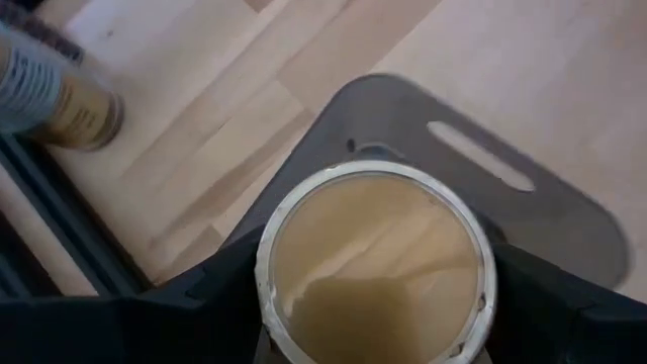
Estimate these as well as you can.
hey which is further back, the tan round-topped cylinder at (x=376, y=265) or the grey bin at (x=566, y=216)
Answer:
grey bin
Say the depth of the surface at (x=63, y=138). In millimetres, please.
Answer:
218
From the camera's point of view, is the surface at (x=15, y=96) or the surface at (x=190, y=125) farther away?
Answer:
surface at (x=190, y=125)
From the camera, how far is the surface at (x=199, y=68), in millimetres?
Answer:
248
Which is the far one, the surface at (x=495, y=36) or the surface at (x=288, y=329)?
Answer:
surface at (x=495, y=36)
